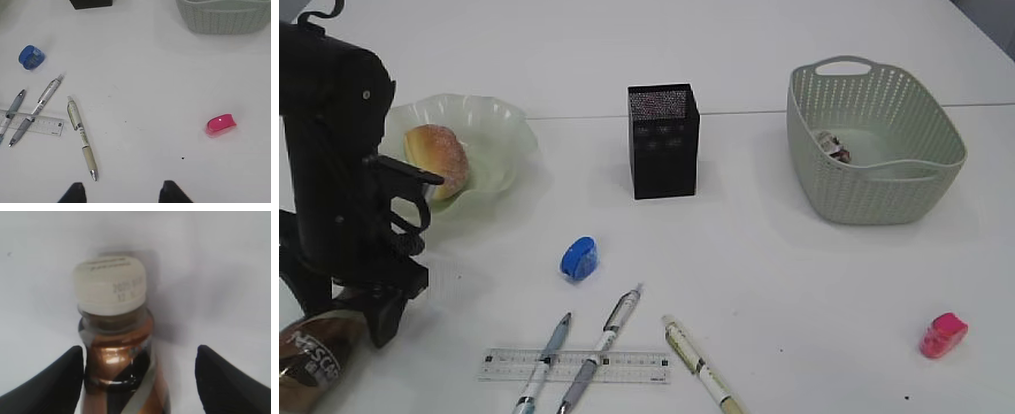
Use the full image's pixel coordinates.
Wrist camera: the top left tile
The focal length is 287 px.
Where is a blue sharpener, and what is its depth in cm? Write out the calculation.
Location: (31, 57)
Endpoints: (23, 65), (39, 49)
Apparent span = sqrt((39 - 23)**2 + (65 - 49)**2) = 23 px
Real span ~ 3.9 cm
Distance from the camera = focal length * real span / apparent span = 287 * 3.9 / 23 = 48.7 cm
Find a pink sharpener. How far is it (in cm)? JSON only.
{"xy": [221, 124], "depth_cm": 37.8}
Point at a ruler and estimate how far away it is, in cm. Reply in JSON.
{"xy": [23, 121], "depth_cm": 48.6}
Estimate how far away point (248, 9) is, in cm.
35.8
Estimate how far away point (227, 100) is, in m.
0.418
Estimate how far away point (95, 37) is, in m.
0.501
